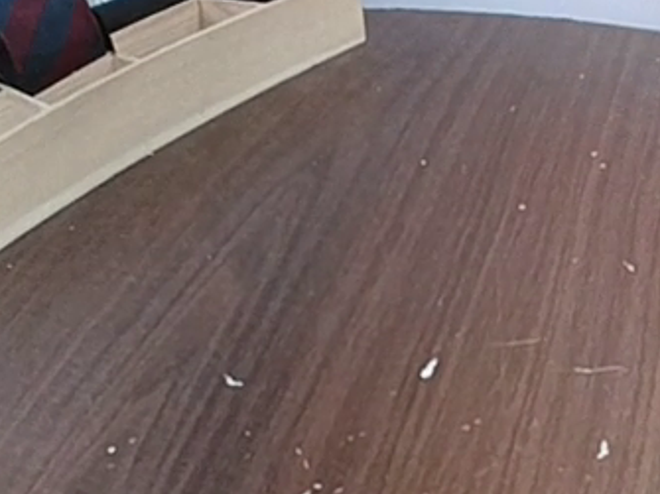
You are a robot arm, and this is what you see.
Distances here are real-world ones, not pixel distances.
<question>Please estimate how far point (x=142, y=430) lies from point (x=550, y=69).</question>
<answer>Point (x=550, y=69) lies at a distance from point (x=142, y=430) of about 324 mm.</answer>
<question>Let me know the depth of point (x=426, y=22).</question>
<answer>Measured from the camera, point (x=426, y=22) is 490 mm away.</answer>
<question>For this image, determine the depth of point (x=58, y=54).</question>
<answer>The distance between the lens and point (x=58, y=54) is 391 mm.</answer>
<question>How far is point (x=473, y=128) away from point (x=58, y=54)?</question>
<answer>The distance of point (x=473, y=128) from point (x=58, y=54) is about 260 mm.</answer>
<question>I want to know how far point (x=426, y=22) is from point (x=420, y=30).</question>
<answer>Going straight from point (x=426, y=22) to point (x=420, y=30) covers 17 mm.</answer>
<question>Give me the depth of point (x=142, y=430).</question>
<answer>Point (x=142, y=430) has a depth from the camera of 217 mm.</answer>
